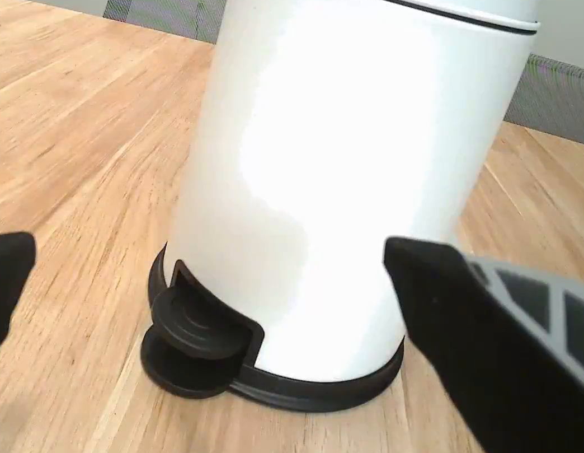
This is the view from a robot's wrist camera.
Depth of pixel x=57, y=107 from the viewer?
0.568 m
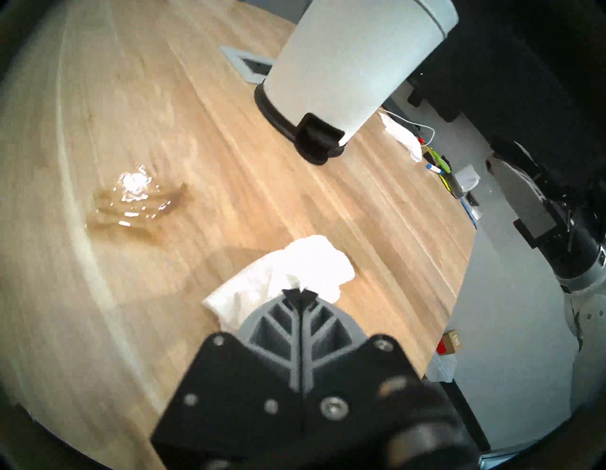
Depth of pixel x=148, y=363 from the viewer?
0.122 m
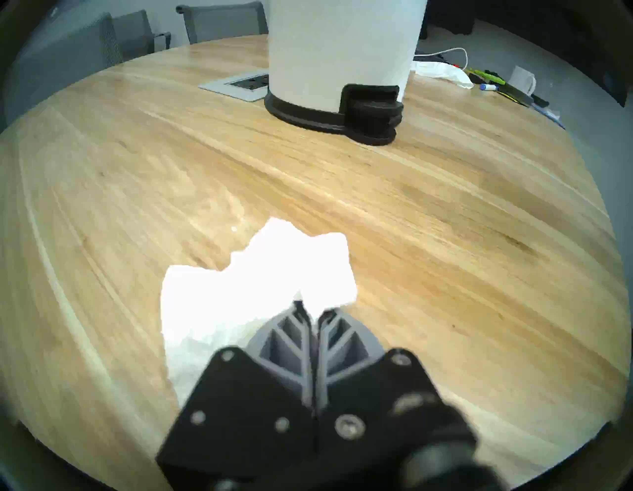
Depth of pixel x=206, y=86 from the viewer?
0.336 m
